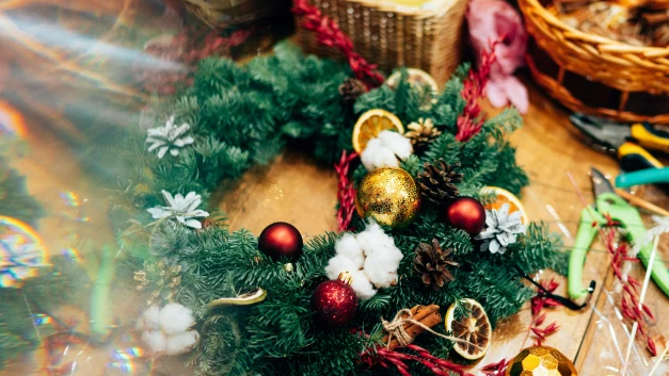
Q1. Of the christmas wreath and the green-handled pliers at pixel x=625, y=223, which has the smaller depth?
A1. the christmas wreath

